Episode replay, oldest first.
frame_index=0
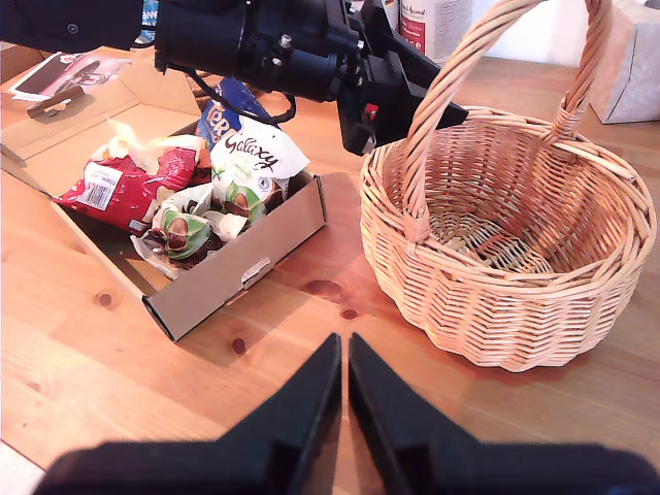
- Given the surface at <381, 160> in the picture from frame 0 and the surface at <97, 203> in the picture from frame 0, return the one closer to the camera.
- the surface at <381, 160> in the picture from frame 0
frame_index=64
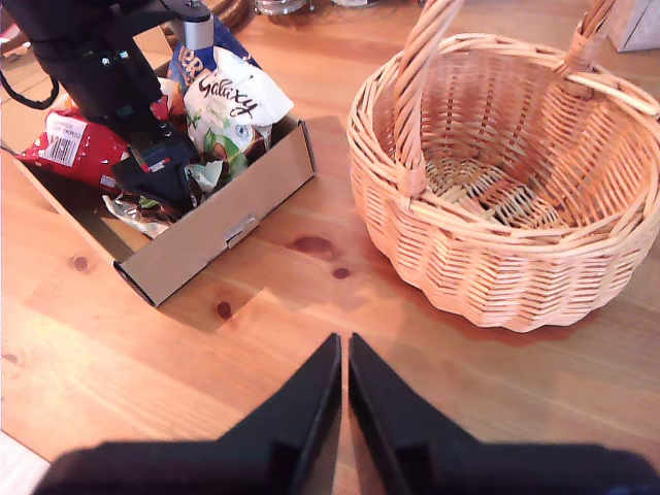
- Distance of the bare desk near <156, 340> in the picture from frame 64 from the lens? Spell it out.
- thirty-eight centimetres
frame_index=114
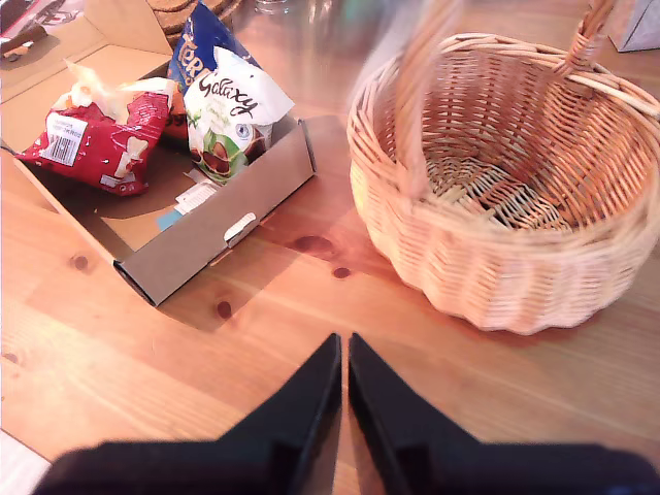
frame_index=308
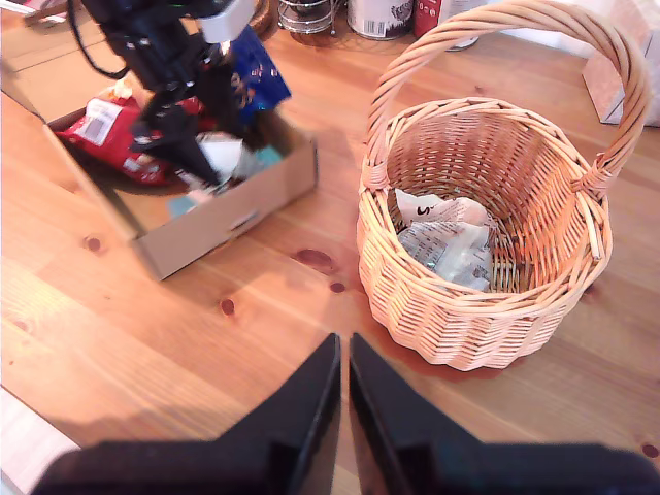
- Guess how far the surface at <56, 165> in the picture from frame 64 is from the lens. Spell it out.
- forty-four centimetres
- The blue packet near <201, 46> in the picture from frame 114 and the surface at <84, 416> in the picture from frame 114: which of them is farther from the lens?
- the blue packet near <201, 46> in the picture from frame 114
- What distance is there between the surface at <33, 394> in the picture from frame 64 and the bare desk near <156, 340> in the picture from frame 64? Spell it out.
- ten centimetres
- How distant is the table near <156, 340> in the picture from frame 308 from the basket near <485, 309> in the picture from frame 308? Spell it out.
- twenty-eight centimetres
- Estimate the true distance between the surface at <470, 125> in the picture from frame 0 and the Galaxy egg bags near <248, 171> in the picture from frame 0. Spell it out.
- twenty-one centimetres
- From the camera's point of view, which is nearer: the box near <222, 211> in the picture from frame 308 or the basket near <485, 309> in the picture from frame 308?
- the basket
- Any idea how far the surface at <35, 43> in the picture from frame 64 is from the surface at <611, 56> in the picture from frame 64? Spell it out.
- fifty-five centimetres
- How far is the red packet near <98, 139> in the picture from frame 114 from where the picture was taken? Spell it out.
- forty-four centimetres
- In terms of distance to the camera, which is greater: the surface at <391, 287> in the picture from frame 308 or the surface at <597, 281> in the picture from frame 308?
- the surface at <597, 281> in the picture from frame 308
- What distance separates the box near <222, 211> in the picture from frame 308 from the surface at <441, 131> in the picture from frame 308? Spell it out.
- twenty-one centimetres
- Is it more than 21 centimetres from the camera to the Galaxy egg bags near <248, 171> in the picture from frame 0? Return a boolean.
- true
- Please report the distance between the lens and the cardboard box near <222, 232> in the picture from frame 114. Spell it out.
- forty-one centimetres
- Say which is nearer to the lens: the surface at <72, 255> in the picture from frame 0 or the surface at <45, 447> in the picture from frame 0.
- the surface at <45, 447> in the picture from frame 0
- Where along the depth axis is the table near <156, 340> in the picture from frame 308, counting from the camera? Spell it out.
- forty-one centimetres
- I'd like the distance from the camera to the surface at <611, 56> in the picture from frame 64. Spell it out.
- fifty-one centimetres
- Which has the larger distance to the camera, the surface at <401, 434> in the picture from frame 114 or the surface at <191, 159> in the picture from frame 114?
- the surface at <191, 159> in the picture from frame 114
